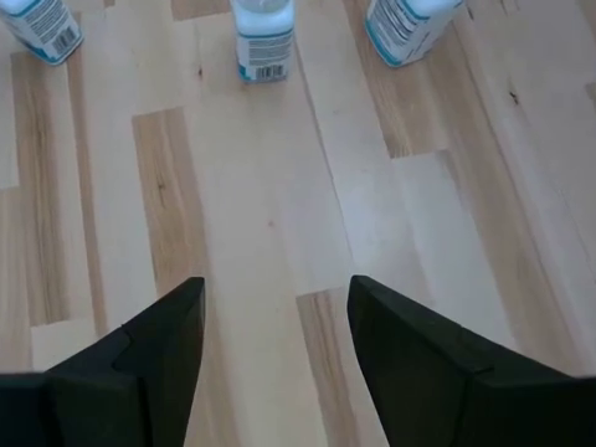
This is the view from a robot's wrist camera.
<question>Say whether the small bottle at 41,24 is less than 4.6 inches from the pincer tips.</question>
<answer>no</answer>
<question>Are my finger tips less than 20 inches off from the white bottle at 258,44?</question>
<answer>yes</answer>
